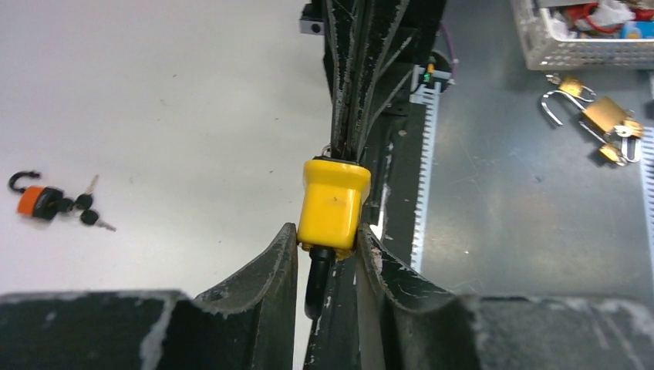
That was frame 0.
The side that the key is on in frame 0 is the left.
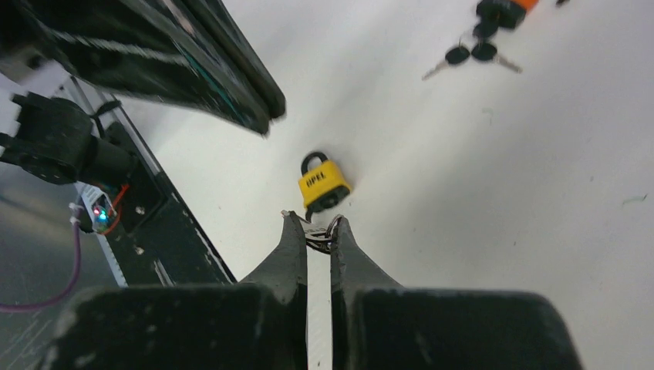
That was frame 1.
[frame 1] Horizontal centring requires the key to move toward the left.
